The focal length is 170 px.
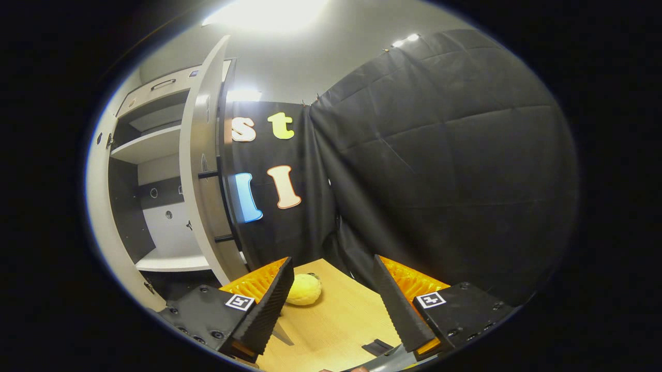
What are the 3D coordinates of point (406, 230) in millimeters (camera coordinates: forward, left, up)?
(729, -366, -229)

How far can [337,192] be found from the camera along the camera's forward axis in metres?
1.12

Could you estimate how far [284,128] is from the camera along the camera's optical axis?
3.873 ft

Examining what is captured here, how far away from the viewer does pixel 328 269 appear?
0.80m

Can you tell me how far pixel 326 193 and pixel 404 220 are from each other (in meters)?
0.60

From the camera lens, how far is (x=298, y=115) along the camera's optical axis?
1.30 m

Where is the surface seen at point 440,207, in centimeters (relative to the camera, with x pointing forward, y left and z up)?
(57.6, -45.3, -8.6)

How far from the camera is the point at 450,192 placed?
0.53 m

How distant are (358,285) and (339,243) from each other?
0.50m

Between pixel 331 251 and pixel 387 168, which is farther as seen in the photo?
pixel 331 251

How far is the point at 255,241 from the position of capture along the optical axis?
2.707 feet

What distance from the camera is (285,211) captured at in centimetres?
101.5

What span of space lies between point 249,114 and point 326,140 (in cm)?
63.9

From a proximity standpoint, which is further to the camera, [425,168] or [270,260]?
[270,260]

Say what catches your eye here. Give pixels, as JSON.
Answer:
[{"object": "table", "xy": [336, 320]}]

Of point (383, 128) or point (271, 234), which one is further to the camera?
point (271, 234)

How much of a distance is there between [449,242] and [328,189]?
0.87 meters

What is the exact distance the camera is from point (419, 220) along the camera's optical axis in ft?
2.17
